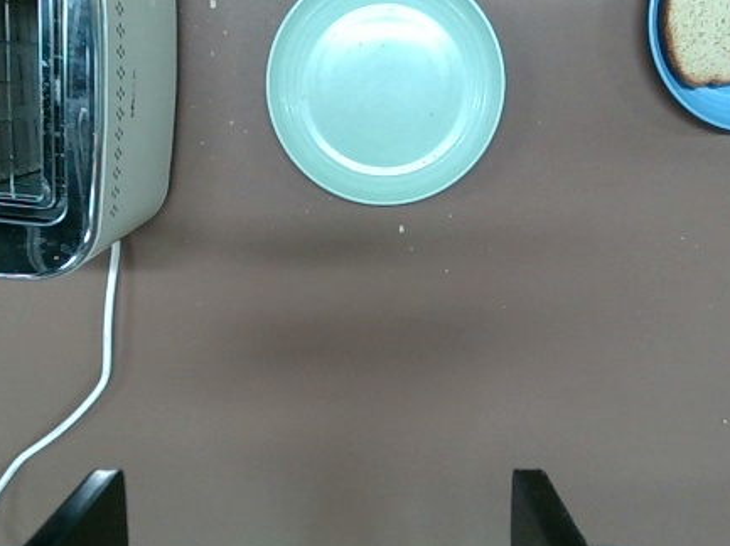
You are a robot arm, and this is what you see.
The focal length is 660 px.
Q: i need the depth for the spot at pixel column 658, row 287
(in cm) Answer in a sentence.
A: The spot at pixel column 658, row 287 sits 61.5 cm from the camera.
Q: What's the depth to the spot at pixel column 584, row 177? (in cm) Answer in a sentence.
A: From the lens, the spot at pixel column 584, row 177 is about 58.4 cm away.
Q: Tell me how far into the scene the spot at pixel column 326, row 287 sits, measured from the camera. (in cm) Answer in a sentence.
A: Seen from the camera, the spot at pixel column 326, row 287 lies at a depth of 61.4 cm.
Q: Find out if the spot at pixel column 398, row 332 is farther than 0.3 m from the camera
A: Yes.
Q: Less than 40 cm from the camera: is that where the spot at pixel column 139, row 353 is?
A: No.
